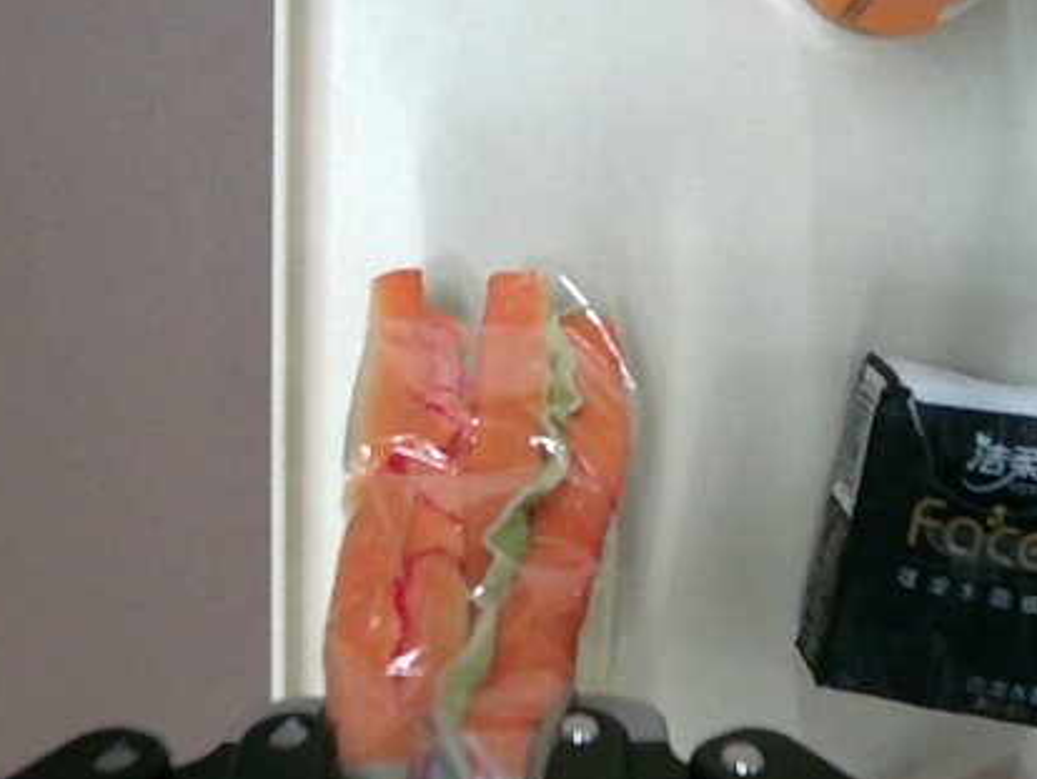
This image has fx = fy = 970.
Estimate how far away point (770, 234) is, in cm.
22.4
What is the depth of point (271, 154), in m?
0.230
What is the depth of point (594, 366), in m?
0.177
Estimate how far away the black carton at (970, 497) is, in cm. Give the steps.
Physical size ≈ 7.2 cm
Endpoints: (919, 707), (998, 384)
Apparent size = √((998 - 919)² + (707 - 384)²) = 333 px
Distance = focal length · physical size / apparent size = 970 · 7.2 / 333 = 21.0 cm
